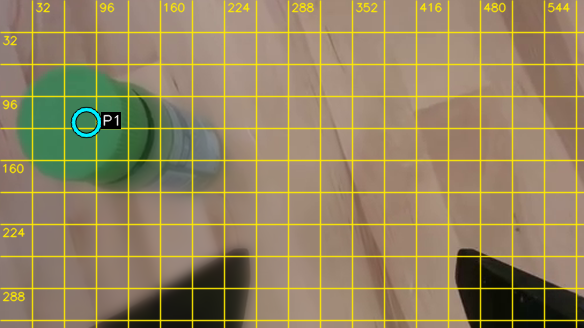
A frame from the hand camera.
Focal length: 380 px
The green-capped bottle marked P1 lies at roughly 5.3 inches from the camera.
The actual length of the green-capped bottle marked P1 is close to 3.9 inches.
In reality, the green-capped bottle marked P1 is 1.7 inches wide.
